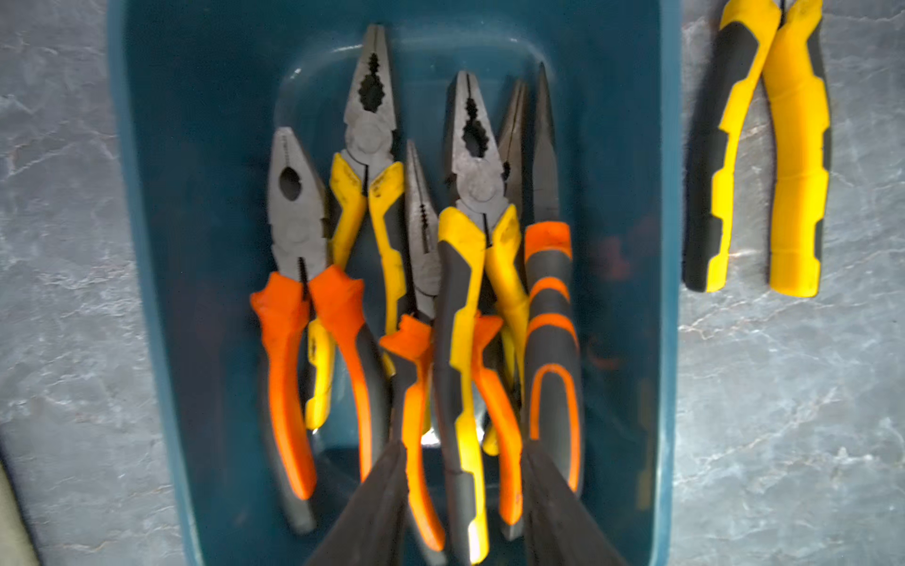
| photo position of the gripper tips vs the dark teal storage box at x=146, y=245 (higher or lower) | lower |
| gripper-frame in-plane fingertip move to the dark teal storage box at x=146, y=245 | 0.098 metres to the left; 0.052 metres up |
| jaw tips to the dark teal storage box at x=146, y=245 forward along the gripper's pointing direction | 0.032 metres |
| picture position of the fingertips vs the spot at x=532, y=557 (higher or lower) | higher |
